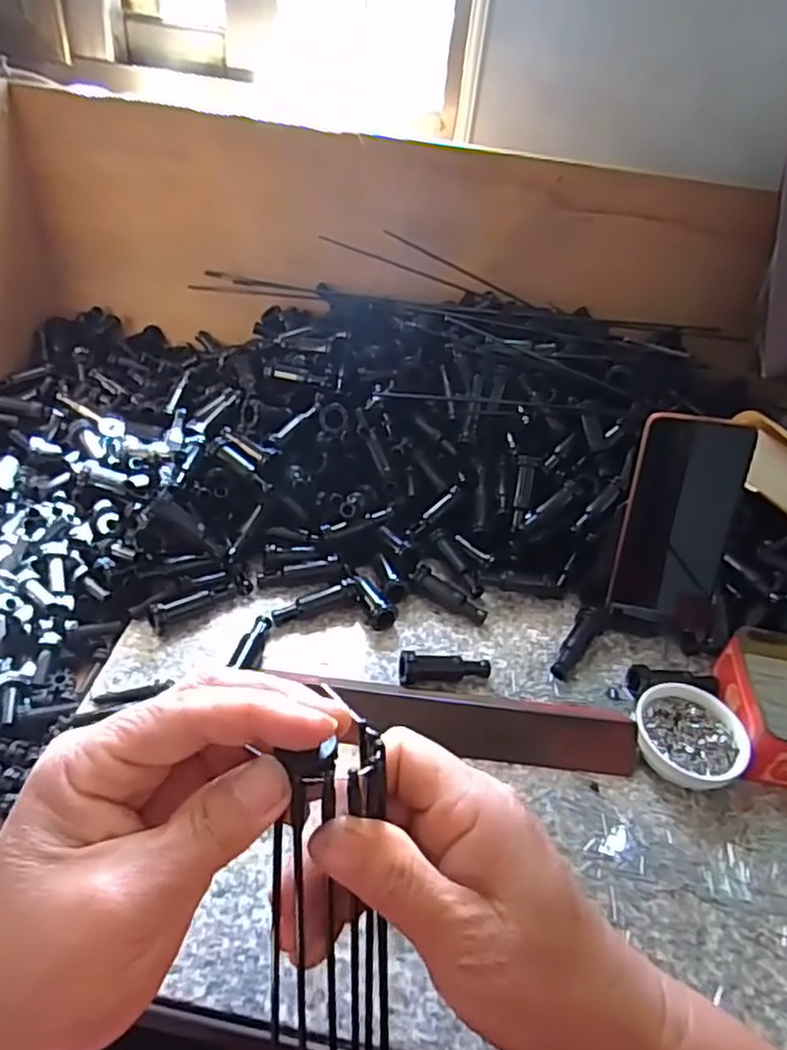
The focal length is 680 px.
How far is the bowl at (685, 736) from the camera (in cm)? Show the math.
Endpoints: (637, 739), (750, 739)
True span ≈ 7.7 cm
Span in the image = 750 − 637 = 113 px
Distance from the camera = focal length × true span / span in the image = 680 × 7.7 / 113 = 46.3 cm
